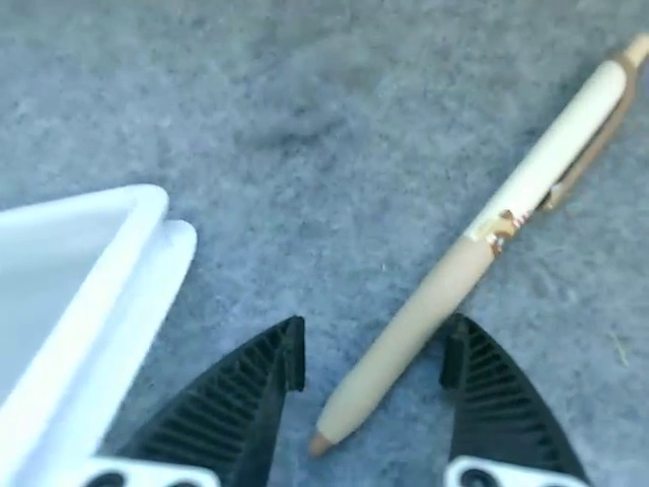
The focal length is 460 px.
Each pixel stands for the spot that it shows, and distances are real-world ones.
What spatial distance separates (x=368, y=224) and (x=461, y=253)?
0.106 ft

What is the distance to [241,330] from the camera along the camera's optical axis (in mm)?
145

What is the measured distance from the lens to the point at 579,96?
134 millimetres

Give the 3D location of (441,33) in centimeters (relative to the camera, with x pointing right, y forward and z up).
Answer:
(3.6, 15.9, 7.3)

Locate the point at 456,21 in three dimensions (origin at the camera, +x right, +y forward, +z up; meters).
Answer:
(0.042, 0.159, 0.077)

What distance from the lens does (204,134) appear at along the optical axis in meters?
0.172

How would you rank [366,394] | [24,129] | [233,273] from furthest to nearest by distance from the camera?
[24,129] → [233,273] → [366,394]

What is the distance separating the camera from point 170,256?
150 millimetres

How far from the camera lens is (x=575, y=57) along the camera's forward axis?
14.4 cm

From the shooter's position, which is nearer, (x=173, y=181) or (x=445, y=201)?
(x=445, y=201)

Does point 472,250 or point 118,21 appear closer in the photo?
point 472,250

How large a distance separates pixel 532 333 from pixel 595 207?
4.0cm

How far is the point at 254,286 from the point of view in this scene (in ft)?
0.489

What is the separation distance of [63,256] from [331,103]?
4.38 inches

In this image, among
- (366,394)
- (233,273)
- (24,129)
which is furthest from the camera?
(24,129)

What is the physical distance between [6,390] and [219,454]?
0.375 ft

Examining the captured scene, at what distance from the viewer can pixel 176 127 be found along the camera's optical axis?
0.580 ft

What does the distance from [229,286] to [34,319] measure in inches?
2.85

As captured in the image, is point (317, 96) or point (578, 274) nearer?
point (578, 274)

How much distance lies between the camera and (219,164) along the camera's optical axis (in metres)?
0.167

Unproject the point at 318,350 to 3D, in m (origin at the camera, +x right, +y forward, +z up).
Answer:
(-0.005, 0.137, -0.032)

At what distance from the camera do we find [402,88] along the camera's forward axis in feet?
0.514

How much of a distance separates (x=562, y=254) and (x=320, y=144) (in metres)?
0.084
